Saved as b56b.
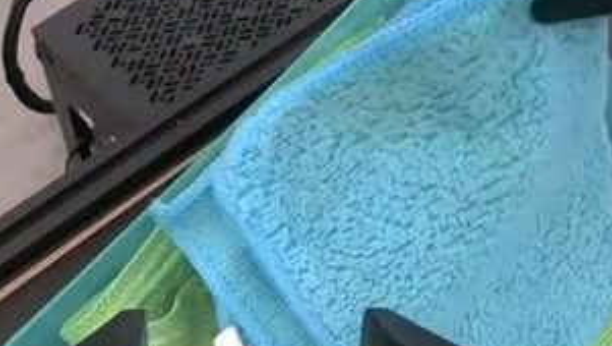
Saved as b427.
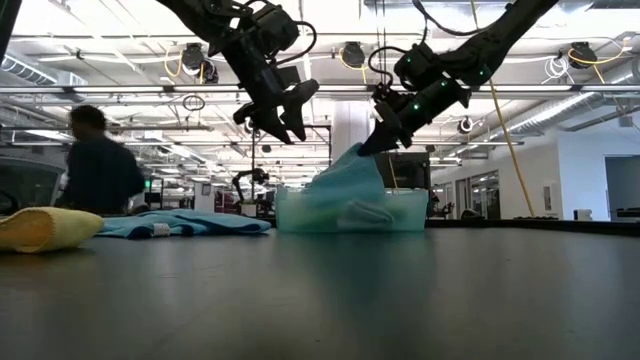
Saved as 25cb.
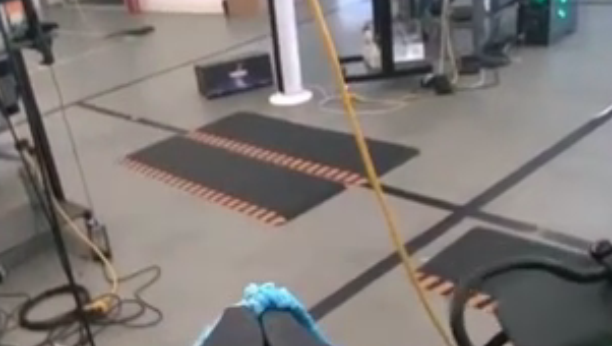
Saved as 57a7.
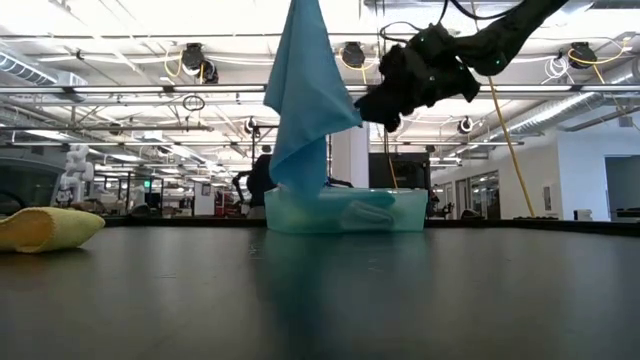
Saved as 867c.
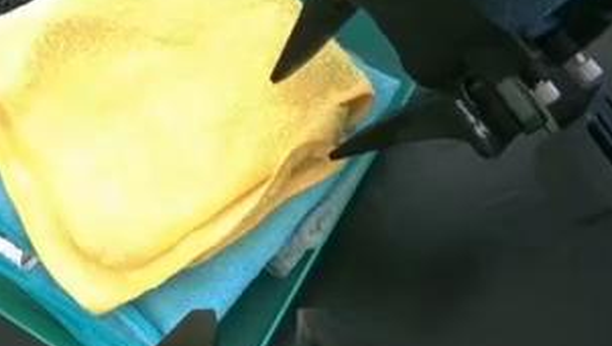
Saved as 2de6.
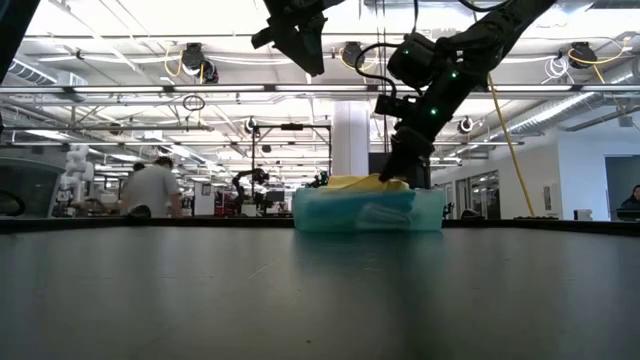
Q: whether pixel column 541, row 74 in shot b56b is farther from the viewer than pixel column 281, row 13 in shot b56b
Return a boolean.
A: False
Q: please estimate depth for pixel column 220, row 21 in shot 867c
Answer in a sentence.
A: The camera is 33.0 cm from pixel column 220, row 21 in shot 867c.
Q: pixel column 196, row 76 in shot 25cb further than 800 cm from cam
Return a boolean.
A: False
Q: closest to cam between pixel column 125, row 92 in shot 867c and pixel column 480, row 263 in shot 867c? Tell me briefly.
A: Looks like pixel column 125, row 92 in shot 867c.
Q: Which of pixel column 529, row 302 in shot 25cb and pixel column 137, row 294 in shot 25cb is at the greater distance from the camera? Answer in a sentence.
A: That's pixel column 137, row 294 in shot 25cb.
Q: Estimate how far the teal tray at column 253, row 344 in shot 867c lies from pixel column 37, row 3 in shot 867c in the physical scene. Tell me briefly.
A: ~20.2 cm
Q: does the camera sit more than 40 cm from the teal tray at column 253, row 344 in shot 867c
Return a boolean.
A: False
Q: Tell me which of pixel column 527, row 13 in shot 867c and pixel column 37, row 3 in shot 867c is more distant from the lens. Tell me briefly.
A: Probably pixel column 37, row 3 in shot 867c.
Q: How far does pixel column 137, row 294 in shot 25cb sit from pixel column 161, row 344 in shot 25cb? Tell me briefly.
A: 40.1 cm or so.
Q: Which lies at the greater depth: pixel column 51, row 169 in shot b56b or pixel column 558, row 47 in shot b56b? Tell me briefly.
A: Pixel column 51, row 169 in shot b56b, by depth.
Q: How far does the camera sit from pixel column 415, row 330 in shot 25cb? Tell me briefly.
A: Looks like 228.5 cm.
